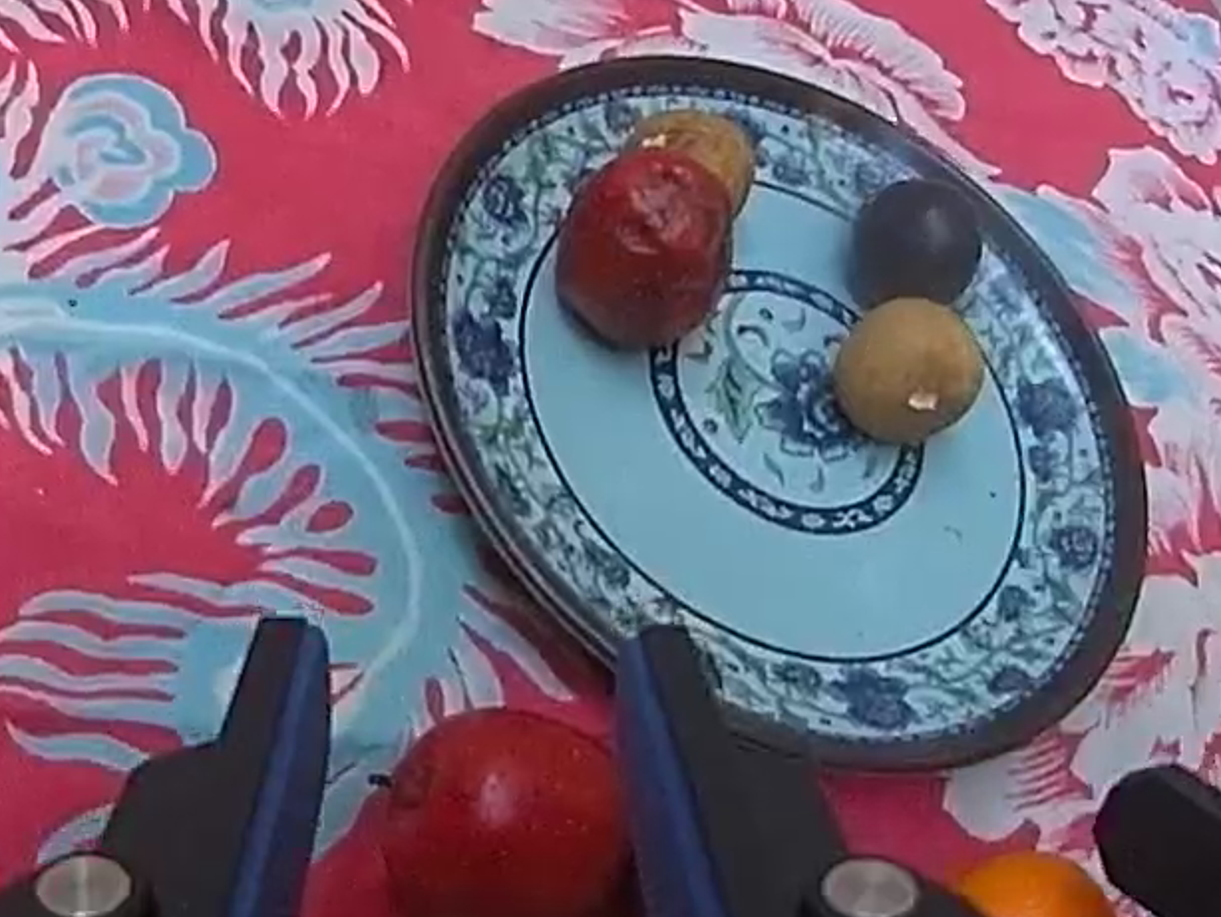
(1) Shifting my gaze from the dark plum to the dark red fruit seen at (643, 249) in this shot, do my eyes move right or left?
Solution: left
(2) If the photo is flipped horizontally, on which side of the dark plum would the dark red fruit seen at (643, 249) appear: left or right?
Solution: right
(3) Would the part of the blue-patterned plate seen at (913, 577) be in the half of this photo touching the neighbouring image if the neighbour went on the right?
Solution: yes
